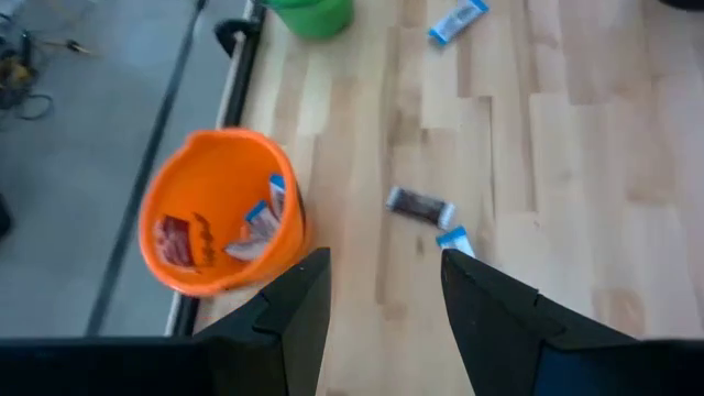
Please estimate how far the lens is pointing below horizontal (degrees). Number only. 65
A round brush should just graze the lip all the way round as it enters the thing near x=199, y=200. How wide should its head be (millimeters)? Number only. 158
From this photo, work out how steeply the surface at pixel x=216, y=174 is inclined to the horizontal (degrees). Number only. 78
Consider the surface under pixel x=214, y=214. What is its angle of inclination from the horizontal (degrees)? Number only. 70
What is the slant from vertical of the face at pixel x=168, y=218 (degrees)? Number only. 11
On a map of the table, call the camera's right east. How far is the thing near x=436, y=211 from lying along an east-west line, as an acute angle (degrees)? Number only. 24
